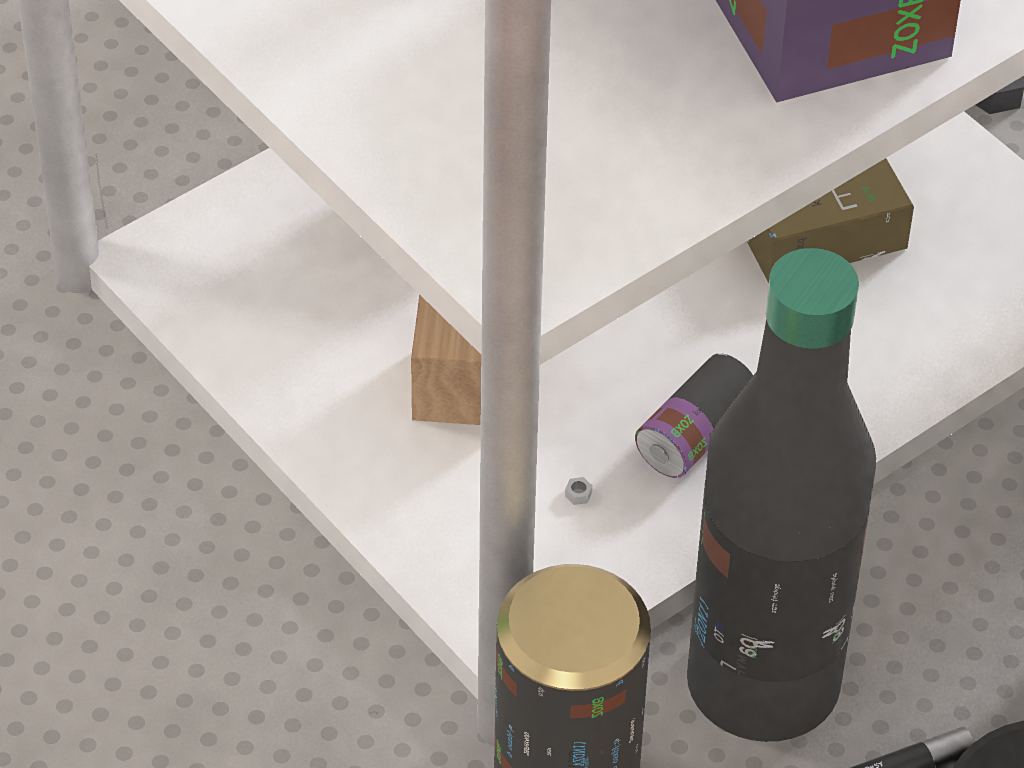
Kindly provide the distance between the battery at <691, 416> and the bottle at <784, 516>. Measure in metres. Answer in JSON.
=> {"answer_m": 0.16}
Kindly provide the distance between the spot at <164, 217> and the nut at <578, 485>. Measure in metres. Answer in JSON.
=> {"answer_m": 0.23}
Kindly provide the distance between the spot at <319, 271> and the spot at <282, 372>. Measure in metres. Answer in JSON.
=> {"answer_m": 0.06}
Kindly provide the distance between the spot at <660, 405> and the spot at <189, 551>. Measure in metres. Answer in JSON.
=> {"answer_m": 0.20}
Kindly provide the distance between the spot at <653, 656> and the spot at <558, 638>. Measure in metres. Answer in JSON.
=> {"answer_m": 0.17}
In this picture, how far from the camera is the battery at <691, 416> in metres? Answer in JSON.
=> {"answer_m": 1.31}
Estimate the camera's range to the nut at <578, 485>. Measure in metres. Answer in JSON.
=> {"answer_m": 1.31}
